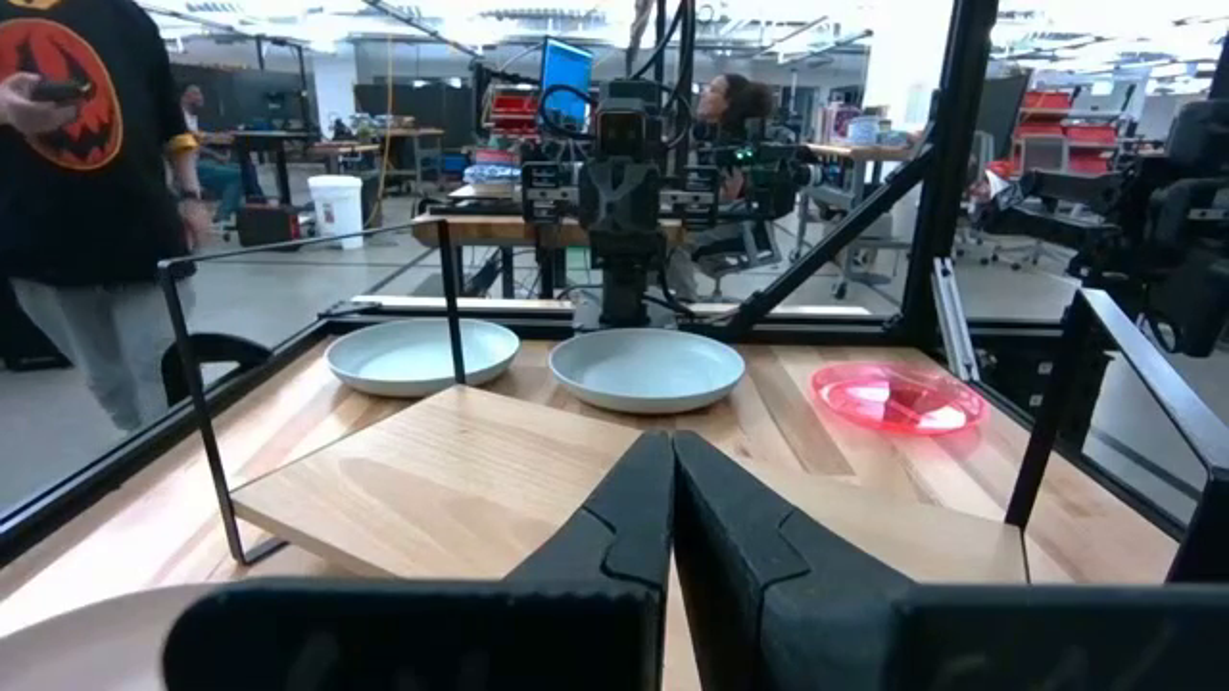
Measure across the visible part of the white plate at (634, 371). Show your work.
Physical size ≈ 19.3 cm
Opposite edges: (552, 371), (744, 371)
Apparent size = 744 − 552 = 192 px
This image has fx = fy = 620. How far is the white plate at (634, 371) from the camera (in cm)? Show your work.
Distance = focal length × physical size ÷ apparent size = 620 × 19.3 ÷ 192 = 62.3 cm
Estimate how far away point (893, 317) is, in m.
0.82
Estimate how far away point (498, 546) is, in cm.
32.2
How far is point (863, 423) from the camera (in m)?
0.57
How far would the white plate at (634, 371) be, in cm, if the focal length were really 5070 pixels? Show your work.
Distance = focal length × physical size ÷ apparent size = 5070 × 19.3 ÷ 192 = 509.6 cm
